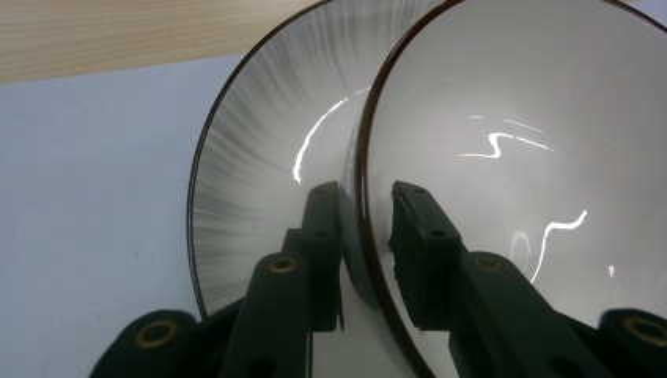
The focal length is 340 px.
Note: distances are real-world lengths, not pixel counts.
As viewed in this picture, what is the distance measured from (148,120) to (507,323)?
13.5cm

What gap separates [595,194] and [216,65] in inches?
5.82

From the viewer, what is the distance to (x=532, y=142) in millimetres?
111

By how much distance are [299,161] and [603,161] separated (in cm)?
9.9

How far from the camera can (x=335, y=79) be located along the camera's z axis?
5.38 inches

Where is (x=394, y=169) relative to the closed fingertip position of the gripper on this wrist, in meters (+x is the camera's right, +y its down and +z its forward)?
(0.010, -0.014, -0.003)

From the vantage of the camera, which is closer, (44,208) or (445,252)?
(445,252)

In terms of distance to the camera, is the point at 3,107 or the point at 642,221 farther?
the point at 3,107

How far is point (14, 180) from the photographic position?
11.6 cm

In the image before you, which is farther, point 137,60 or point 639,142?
point 137,60

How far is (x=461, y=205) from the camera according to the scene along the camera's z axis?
116 millimetres

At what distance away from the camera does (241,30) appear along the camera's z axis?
0.181 meters

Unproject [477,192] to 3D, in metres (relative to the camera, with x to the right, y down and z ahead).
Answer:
(0.049, 0.001, 0.116)

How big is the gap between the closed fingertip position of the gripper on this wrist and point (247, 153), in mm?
44

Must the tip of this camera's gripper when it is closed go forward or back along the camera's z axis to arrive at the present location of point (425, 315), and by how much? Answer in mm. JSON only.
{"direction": "back", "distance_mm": 46}

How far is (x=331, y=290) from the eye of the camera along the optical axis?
69 millimetres

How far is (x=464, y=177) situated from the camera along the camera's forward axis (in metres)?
0.116

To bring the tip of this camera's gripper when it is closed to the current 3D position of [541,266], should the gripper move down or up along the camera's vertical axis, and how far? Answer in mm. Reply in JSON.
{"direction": "down", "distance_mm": 18}

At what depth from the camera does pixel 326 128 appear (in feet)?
0.445

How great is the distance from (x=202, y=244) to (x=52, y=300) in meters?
0.058

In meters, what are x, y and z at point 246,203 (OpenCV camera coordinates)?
(-0.029, 0.005, 0.115)

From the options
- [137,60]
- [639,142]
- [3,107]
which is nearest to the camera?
[639,142]

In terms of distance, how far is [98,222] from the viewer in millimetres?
118

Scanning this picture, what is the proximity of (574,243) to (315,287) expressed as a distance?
0.296 ft

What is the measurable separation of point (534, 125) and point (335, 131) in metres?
0.069

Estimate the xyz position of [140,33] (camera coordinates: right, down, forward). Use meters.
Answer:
(-0.096, -0.077, 0.169)

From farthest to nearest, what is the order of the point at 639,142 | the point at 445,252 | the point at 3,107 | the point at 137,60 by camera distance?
1. the point at 137,60
2. the point at 3,107
3. the point at 639,142
4. the point at 445,252
